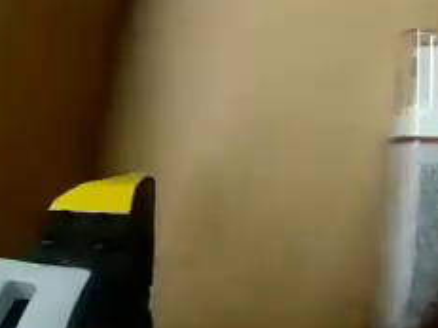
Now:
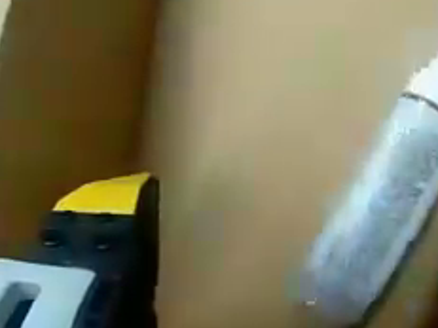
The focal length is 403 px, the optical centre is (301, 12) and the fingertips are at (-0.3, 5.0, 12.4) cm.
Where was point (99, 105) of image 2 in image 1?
[67, 100]
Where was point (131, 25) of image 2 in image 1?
[101, 21]
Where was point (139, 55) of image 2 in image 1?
[108, 52]
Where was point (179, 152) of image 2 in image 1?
[148, 150]
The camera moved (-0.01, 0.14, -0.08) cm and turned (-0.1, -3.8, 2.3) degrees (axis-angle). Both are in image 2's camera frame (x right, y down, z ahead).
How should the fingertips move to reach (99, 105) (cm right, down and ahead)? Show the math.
Match in image 1: (67, 100)
Lens distortion: too large to triangulate
Depth by eye ≈ 13.0 cm
Right of the camera ≈ -7.3 cm
Down from the camera ≈ 3.4 cm
Offset = (right, down, depth) − fingertips = (-7.3, 3.4, 13.0) − (-0.3, 5.0, 12.4) = (-7.0, -1.6, 0.6) cm
Would closing now pinch that exact spot? no
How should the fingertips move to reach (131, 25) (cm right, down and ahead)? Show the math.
Match in image 1: (101, 21)
Lens distortion: too large to triangulate
Depth by eye ≈ 15.3 cm
Right of the camera ≈ -6.9 cm
Down from the camera ≈ 0.5 cm
Offset = (right, down, depth) − fingertips = (-6.9, 0.5, 15.3) − (-0.3, 5.0, 12.4) = (-6.6, -4.5, 2.9) cm
Would closing now pinch that exact spot? no
